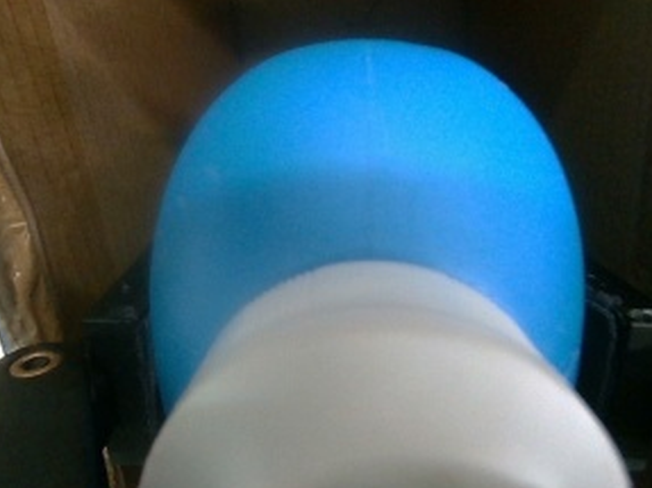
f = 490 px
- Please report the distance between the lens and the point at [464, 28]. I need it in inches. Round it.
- 8 in
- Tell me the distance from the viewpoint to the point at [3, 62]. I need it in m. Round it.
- 0.06 m
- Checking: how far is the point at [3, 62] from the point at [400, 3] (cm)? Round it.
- 17 cm
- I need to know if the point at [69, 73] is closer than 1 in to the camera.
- no
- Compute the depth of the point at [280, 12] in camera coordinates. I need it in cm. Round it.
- 20 cm
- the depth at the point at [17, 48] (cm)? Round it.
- 7 cm
